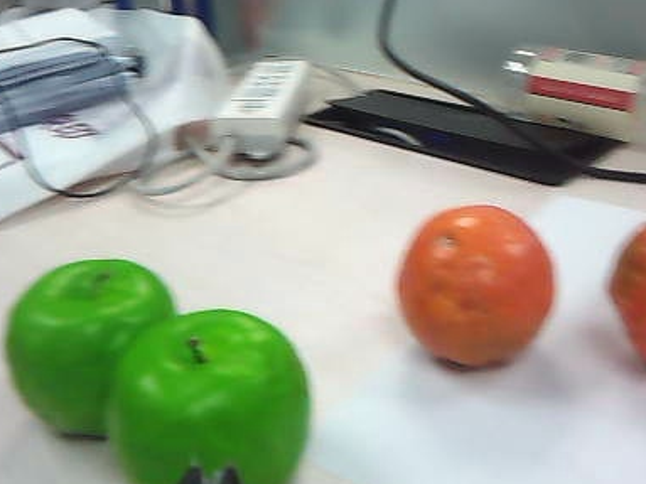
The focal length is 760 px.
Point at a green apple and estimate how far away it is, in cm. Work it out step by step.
Pixel: (78, 317)
Opposite edges: (34, 412), (123, 259)
Size in pixels = sqrt((123 - 34)^2 + (412 - 259)^2) = 177 px
Real size: about 7.9 cm
Distance = focal length * real size / size in pixels = 760 * 7.9 / 177 = 33.9 cm
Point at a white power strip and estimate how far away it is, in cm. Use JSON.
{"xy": [262, 113], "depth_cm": 62.8}
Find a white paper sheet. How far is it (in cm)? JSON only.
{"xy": [592, 469], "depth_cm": 31.5}
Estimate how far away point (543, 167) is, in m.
0.57
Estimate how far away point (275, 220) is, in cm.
54.8
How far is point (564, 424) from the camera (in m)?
0.34
